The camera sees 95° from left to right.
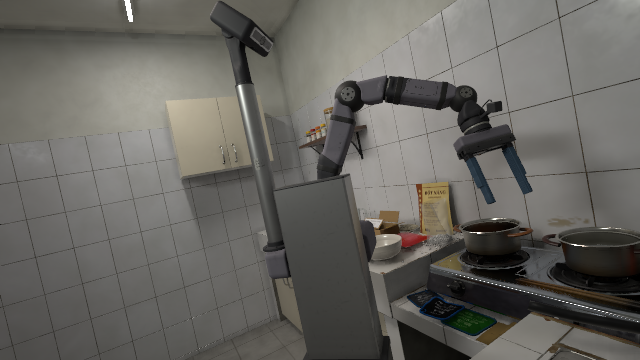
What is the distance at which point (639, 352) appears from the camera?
1.728ft

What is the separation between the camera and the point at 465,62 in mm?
1239

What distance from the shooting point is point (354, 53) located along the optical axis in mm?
1845

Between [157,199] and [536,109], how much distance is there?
94.22 inches

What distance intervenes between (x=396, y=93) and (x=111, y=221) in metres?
2.228

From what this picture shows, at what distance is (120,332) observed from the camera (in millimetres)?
2109

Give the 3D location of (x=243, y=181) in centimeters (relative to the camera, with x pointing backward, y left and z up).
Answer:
(-258.5, 67.0, -1.3)

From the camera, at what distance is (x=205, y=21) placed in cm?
231.7

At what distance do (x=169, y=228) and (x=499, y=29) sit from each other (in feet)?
7.826

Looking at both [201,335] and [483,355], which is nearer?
[483,355]

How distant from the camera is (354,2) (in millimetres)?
1754

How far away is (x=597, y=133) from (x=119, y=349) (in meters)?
2.908

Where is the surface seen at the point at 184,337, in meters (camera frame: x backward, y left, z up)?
(-2.294, 1.053, -1.224)

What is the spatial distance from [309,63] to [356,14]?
0.657 metres

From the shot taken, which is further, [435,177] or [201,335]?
[201,335]

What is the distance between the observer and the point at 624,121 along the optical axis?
86.1cm

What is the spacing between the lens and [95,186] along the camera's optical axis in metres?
2.097

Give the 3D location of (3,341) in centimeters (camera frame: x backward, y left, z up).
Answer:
(-183.2, 196.4, -100.2)

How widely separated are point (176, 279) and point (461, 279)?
6.889 feet

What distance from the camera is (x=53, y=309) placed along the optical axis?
1.950 metres

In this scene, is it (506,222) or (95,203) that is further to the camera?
(95,203)

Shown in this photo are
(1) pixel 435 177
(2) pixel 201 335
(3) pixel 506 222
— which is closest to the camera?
(3) pixel 506 222

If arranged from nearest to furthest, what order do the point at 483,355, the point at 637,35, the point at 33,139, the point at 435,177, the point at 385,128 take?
the point at 483,355
the point at 637,35
the point at 435,177
the point at 385,128
the point at 33,139
